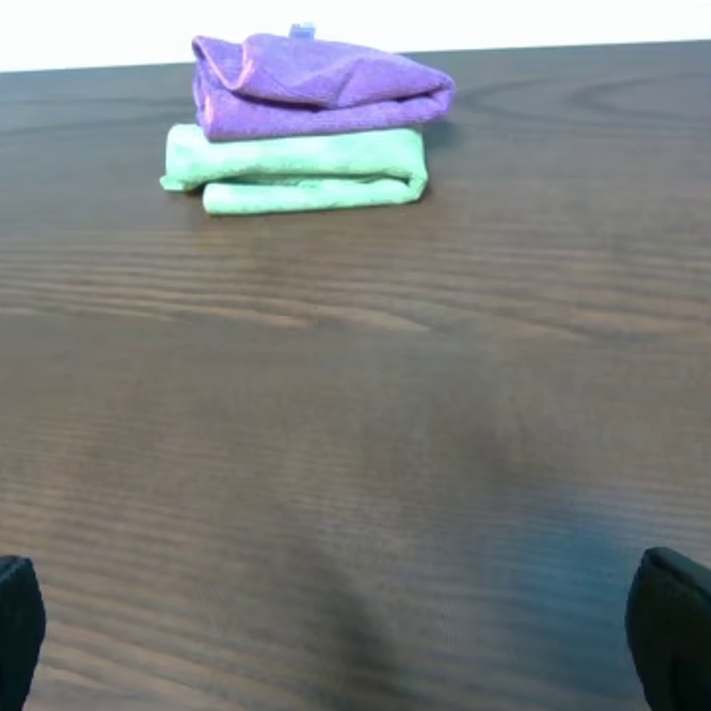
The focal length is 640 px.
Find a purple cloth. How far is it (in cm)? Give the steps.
Pixel: (281, 85)
Opposite edges: (194, 89), (450, 80)
Apparent span = √((450 − 194)² + (89 − 80)²) = 256 px
Actual span ≈ 15.4 cm
Depth = focal length × actual span ÷ apparent span = 640 × 15.4 ÷ 256 = 38.5 cm
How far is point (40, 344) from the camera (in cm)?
34.6
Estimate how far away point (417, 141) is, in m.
0.388
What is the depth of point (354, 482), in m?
0.263
